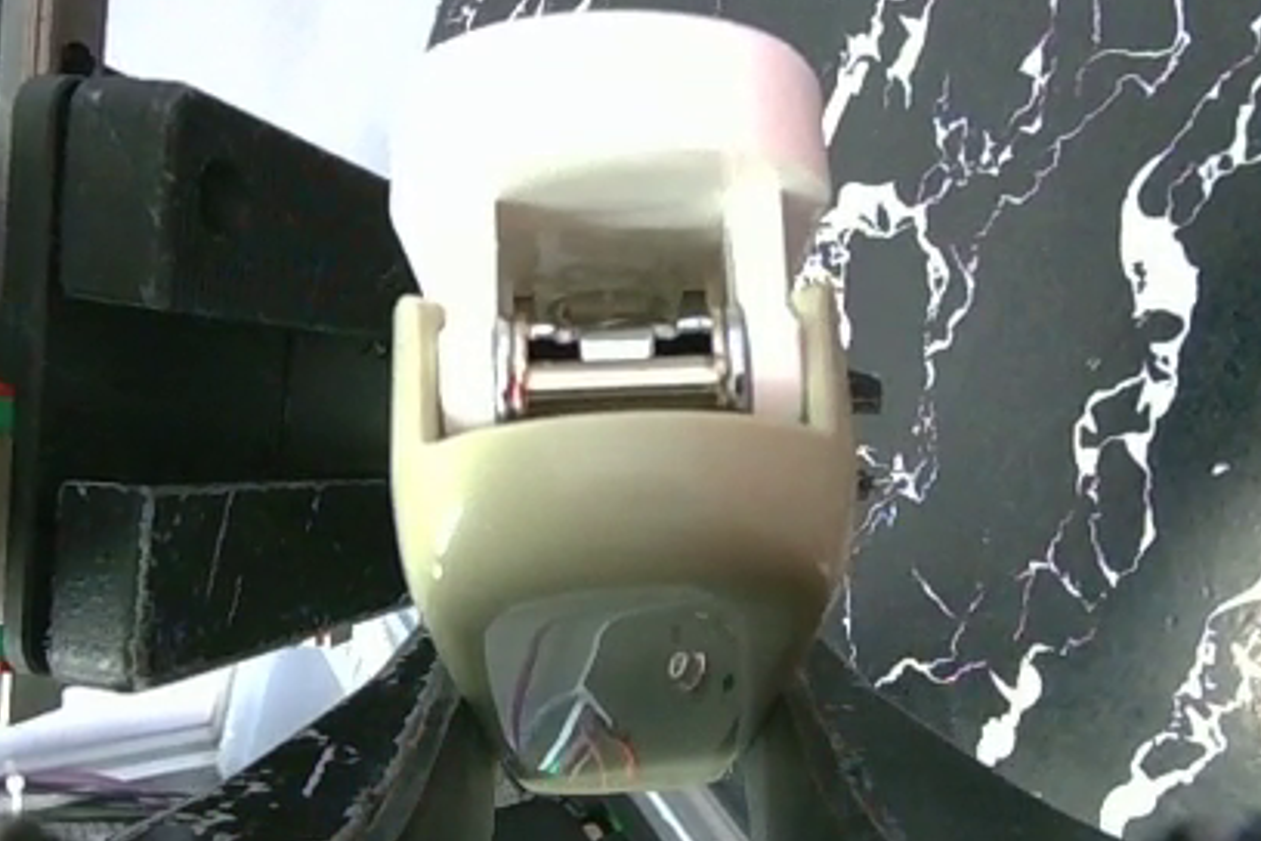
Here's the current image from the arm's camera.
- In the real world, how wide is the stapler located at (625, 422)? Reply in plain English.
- I'd put it at 0.036 meters.
